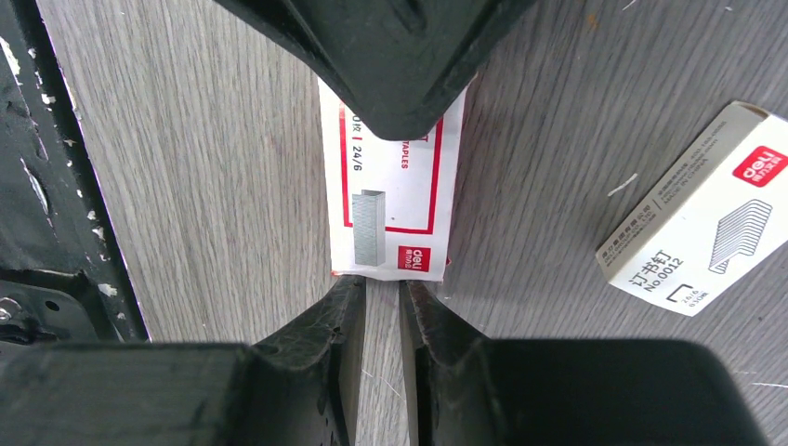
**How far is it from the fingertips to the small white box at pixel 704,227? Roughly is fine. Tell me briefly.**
Around 99 millimeters to the small white box at pixel 704,227.

